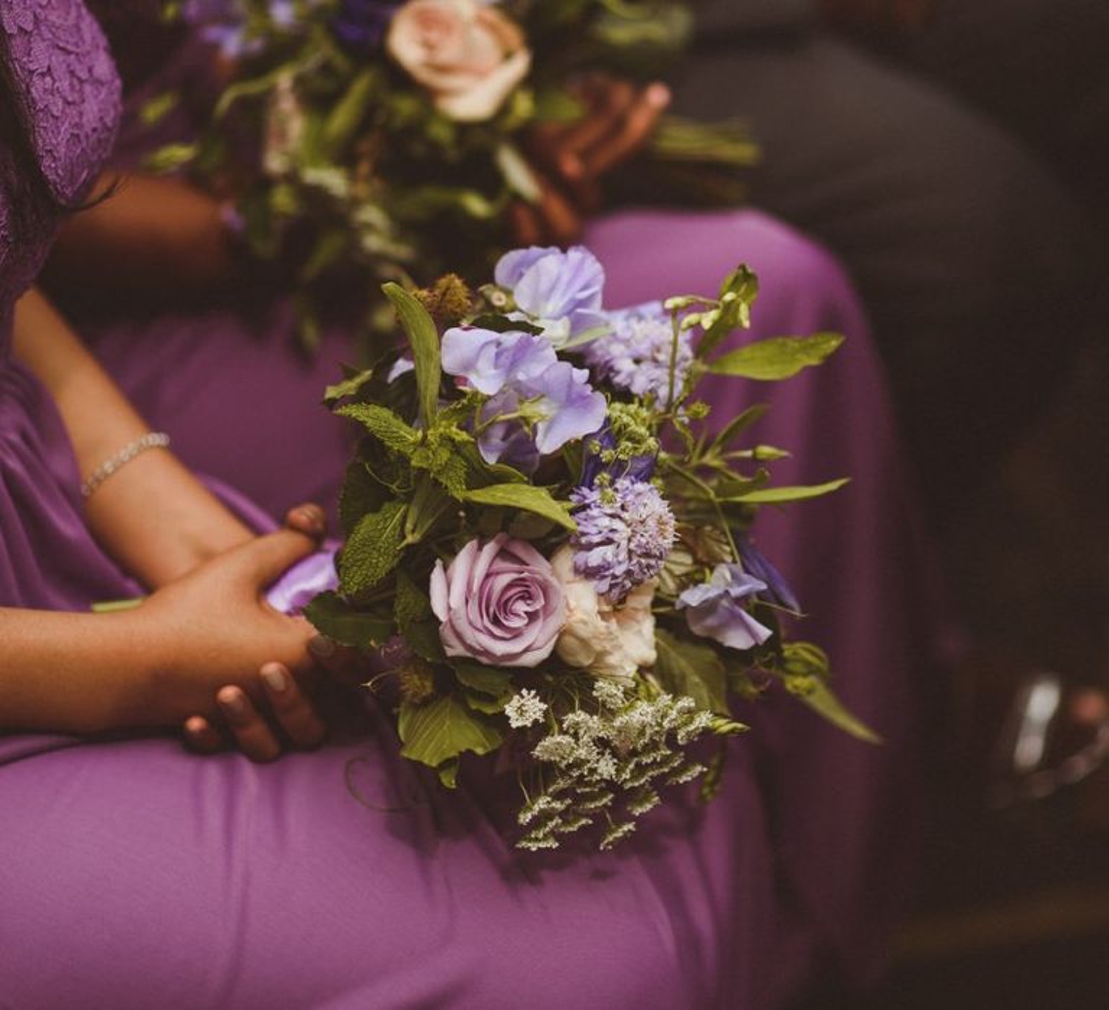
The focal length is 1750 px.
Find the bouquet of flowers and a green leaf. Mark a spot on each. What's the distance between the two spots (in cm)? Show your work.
Bouquet of flowers: at (566, 537), depth ≈ 74.3 cm
Green leaf: at (419, 347), depth ≈ 70.6 cm
Offset in the image plane ≈ 9.8 cm
Depth offset = 74.3 − 70.6 = 3.7 cm
Total distance = √(offset in the image plane² + depth offset²) = √(9.8² + 3.7²) = 10.5 cm
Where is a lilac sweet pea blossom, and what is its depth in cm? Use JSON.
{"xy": [523, 391], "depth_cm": 70.9}
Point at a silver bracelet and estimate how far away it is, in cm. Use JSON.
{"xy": [123, 459], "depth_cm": 89.1}
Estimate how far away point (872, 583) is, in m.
1.08
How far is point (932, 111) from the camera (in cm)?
119.9
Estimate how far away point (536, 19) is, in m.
1.01
